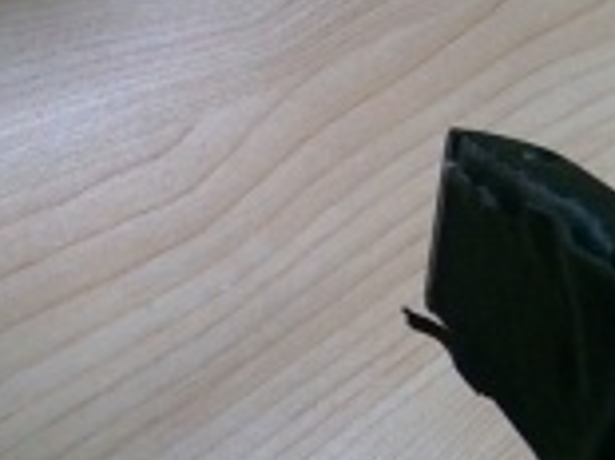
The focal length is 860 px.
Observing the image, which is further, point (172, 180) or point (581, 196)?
point (172, 180)

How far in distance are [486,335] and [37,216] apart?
97 millimetres

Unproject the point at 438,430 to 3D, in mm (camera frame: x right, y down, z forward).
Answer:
(29, 47, 219)

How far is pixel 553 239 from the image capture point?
3.45 inches

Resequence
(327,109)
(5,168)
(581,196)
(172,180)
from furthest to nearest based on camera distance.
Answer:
(327,109) → (172,180) → (5,168) → (581,196)

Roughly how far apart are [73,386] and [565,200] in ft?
0.352

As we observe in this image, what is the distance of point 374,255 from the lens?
216 mm

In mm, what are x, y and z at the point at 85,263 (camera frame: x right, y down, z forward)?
(-45, 7, 170)

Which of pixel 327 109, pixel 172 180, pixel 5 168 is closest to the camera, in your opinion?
pixel 5 168

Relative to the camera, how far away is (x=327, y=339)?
0.667 ft

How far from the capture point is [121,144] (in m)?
0.179

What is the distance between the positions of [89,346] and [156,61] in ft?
0.212

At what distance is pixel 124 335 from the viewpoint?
17.3 cm

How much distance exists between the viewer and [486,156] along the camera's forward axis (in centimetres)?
10.0

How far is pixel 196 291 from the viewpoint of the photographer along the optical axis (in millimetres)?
184

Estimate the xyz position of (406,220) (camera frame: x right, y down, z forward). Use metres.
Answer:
(0.023, -0.003, 0.224)

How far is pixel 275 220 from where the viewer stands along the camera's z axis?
200mm

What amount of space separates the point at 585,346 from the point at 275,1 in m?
0.146

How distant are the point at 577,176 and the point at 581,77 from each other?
191mm

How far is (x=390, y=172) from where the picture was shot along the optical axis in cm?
22.4

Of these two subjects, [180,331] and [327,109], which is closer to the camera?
[180,331]

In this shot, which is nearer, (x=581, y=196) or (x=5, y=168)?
(x=581, y=196)

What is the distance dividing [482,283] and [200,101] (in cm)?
10.7
